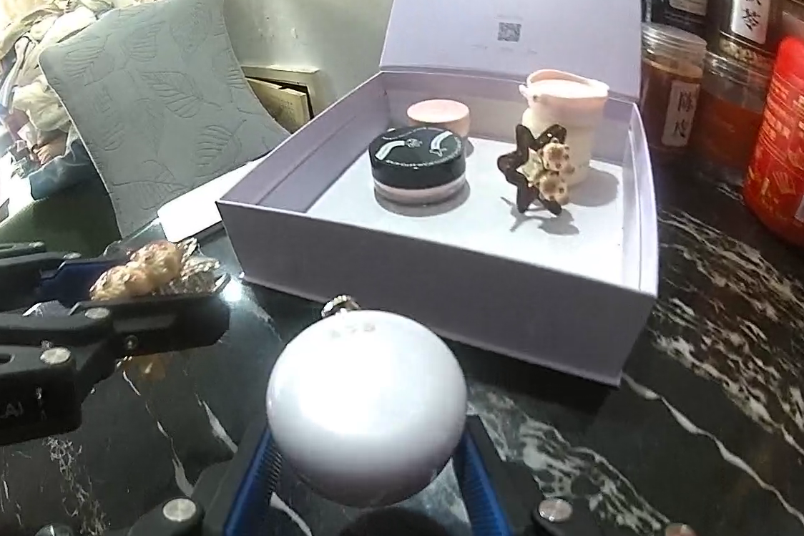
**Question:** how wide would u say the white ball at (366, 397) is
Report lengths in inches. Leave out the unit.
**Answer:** 1.9

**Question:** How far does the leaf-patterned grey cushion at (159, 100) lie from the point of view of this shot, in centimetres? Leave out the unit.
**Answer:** 76.2

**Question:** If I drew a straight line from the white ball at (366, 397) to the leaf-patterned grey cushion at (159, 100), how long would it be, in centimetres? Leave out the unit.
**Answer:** 90.8

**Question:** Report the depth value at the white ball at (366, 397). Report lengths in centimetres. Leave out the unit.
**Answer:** 9.8

